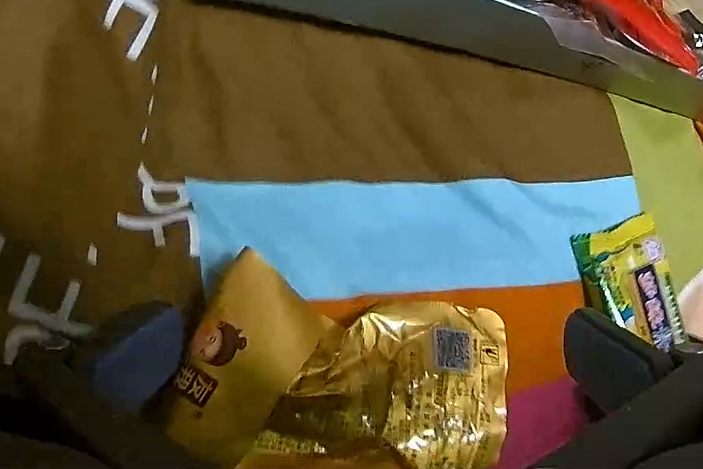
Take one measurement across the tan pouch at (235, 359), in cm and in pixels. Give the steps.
Physical span ~ 2.7 cm
Opposite edges: (193, 331), (283, 393)
Apparent span = sqrt((283 - 193)**2 + (393 - 331)**2) = 109 px
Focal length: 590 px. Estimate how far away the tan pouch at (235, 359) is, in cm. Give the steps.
Depth = focal length * physical span / apparent span = 590 * 2.7 / 109 = 14.6 cm
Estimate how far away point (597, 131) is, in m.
0.259
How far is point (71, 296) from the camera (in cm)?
11.2
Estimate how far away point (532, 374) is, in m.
0.200
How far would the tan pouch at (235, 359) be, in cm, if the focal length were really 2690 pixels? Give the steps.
Depth = focal length * physical span / apparent span = 2690 * 2.7 / 109 = 66.6 cm
